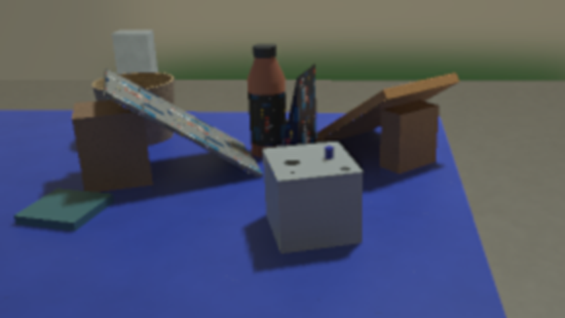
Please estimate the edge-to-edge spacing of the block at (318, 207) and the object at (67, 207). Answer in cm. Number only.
17

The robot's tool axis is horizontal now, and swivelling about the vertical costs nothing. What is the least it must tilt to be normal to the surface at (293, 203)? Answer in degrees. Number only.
0

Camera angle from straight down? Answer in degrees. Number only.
69

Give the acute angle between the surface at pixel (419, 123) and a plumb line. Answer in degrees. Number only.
0

